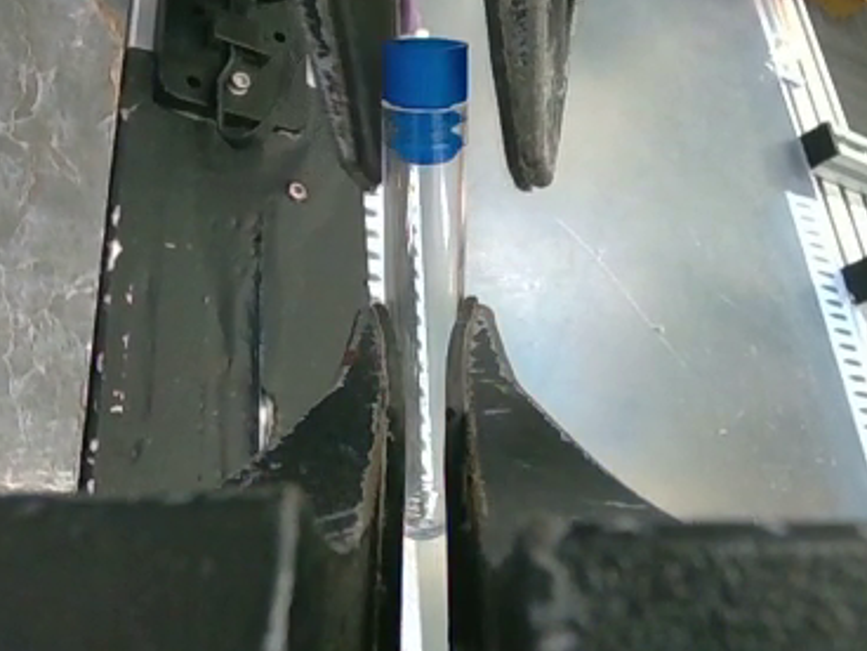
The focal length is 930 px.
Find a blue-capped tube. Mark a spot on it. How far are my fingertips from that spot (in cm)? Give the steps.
Where the fingertips would meet: at (431, 324), depth ≈ 14.9 cm
Blue-capped tube: at (425, 69), depth ≈ 13.0 cm
Ahead = object depth − fingertip depth = 13.0 − 14.9 = -1.9 cm
Right of the fingertips ≈ -0.1 cm
Down from the fingertips ≈ -3.8 cm
Total distance = √(ahead² + right² + down²) = √((-1.9)² + (-0.1)² + (-3.8)²) = 4.2 cm
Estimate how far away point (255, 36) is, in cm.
41.5
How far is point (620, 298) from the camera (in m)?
0.501
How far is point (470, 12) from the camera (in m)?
0.541
